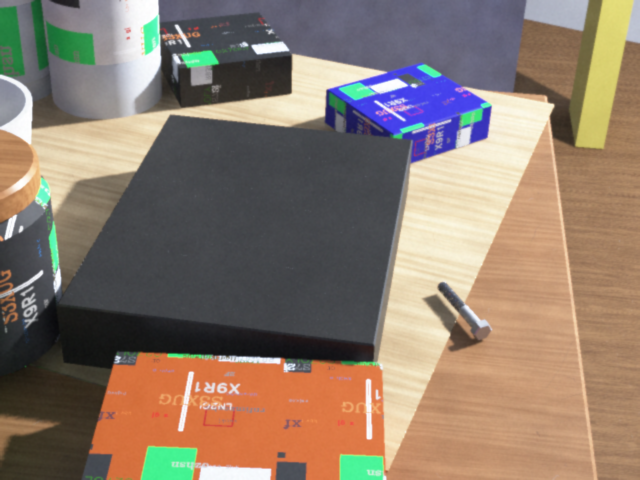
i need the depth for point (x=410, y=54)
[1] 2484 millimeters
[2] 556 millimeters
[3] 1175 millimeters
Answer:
[3]
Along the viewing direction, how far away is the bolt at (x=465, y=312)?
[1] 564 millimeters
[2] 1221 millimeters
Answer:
[1]
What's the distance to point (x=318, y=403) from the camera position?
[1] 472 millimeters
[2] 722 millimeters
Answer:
[1]
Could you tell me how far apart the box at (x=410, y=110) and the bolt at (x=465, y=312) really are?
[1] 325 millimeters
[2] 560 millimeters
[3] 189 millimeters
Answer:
[3]
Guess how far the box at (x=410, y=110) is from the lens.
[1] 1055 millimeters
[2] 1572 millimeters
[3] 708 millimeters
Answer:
[3]
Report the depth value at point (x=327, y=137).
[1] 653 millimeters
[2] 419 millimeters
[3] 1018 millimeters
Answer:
[1]
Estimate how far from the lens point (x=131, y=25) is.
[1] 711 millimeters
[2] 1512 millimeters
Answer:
[1]
